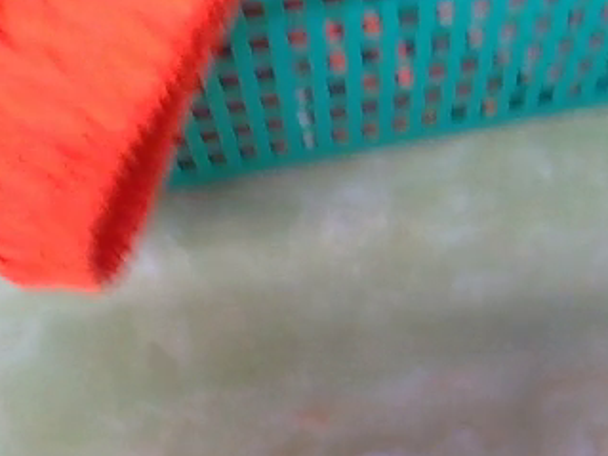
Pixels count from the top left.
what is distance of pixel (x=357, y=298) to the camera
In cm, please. 24 cm.
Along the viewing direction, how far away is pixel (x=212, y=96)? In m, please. 0.22 m.
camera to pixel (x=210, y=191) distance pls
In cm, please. 27 cm.
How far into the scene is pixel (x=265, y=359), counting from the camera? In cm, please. 23 cm.
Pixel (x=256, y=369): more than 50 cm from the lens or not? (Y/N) N.
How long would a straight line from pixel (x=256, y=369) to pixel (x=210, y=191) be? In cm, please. 7 cm.
